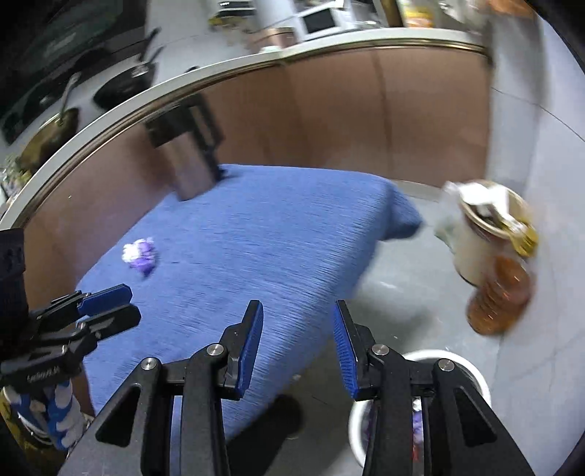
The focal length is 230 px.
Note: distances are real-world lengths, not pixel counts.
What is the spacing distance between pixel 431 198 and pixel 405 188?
0.141m

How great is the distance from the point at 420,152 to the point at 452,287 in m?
0.575

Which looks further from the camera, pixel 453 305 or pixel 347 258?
pixel 453 305

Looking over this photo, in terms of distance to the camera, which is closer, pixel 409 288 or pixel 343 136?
pixel 409 288

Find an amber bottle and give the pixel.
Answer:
(501, 289)

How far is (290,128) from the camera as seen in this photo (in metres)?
1.003

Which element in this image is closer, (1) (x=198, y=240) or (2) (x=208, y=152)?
(1) (x=198, y=240)

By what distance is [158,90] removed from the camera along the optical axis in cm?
46.3

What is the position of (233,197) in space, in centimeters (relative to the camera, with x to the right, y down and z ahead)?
(-13.2, -10.5, 44.9)

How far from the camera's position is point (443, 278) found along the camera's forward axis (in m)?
0.673

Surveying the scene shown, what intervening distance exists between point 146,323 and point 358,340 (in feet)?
1.019

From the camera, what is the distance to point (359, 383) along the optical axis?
0.212 feet

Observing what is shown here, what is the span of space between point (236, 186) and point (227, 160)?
393mm

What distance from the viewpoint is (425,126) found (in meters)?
0.709

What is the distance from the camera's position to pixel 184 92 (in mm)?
543

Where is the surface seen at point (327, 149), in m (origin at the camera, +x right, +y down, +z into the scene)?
(0.157, -0.514, 1.094)

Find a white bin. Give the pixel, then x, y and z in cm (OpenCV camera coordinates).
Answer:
[471,370], at (30.0, 20.8, 25.7)

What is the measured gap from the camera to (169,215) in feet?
1.620

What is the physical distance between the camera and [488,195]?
19.00 inches
